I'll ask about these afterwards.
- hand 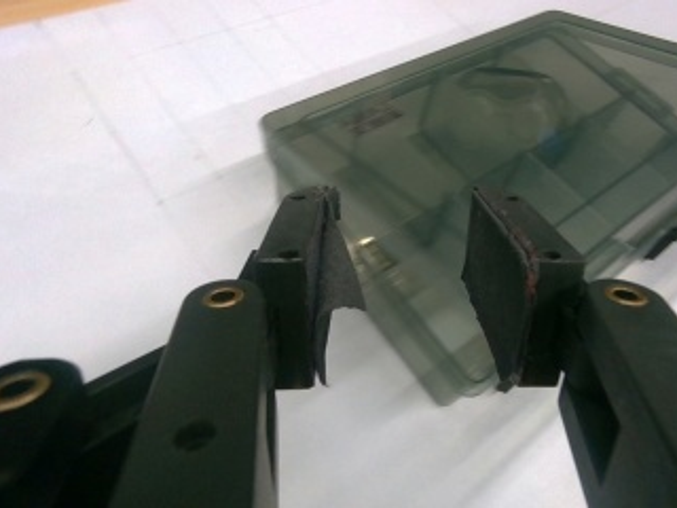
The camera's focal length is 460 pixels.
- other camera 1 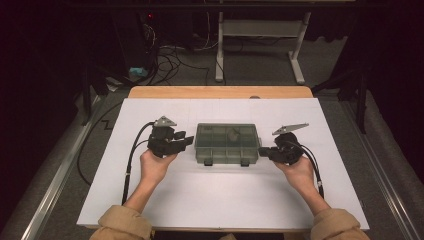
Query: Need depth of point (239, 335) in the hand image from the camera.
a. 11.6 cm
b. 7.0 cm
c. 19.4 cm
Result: b. 7.0 cm
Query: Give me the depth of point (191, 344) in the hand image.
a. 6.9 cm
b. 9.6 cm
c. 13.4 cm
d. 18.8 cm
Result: a. 6.9 cm
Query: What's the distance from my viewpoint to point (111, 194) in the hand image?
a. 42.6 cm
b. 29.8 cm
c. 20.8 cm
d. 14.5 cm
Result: b. 29.8 cm
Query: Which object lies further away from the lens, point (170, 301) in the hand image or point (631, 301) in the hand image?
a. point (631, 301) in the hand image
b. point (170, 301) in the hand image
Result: b. point (170, 301) in the hand image
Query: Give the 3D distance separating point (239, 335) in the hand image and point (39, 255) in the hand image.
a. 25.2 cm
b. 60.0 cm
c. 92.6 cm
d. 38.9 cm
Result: a. 25.2 cm
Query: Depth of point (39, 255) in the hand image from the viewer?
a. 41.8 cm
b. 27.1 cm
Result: b. 27.1 cm
